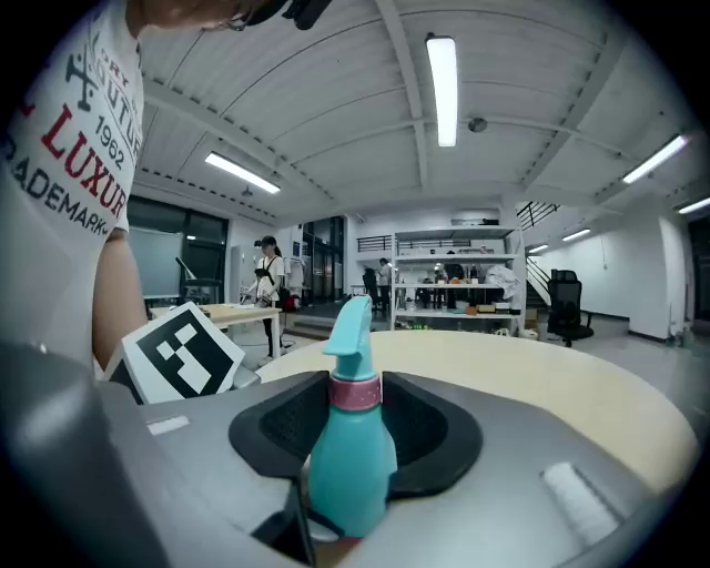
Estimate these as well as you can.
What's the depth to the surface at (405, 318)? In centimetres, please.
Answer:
297.4 cm
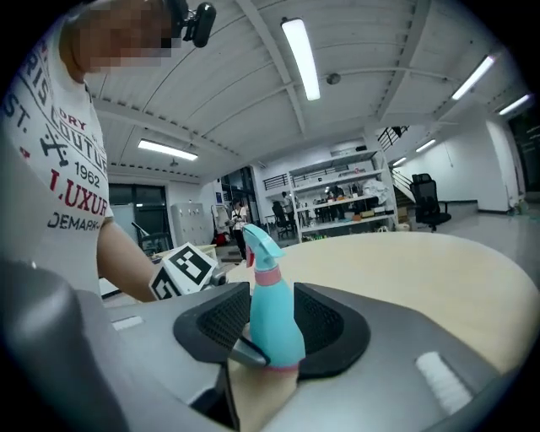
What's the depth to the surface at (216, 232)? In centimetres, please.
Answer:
447.2 cm
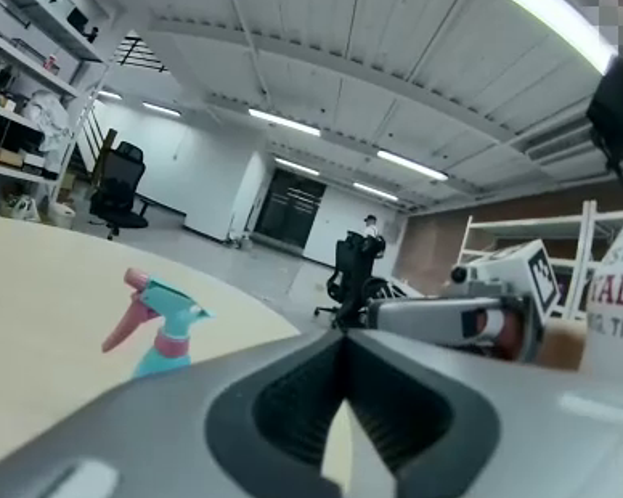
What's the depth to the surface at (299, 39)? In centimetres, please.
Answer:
203.9 cm
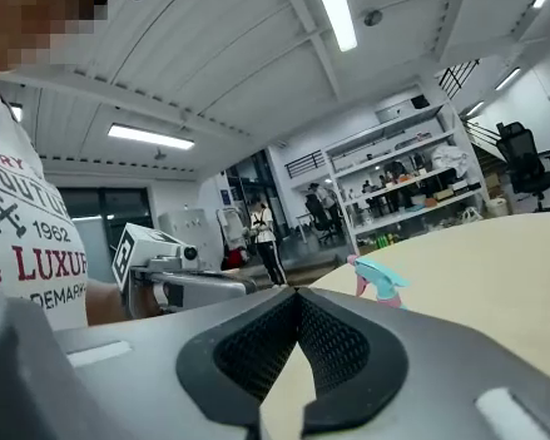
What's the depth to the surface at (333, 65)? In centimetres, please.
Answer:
206.1 cm
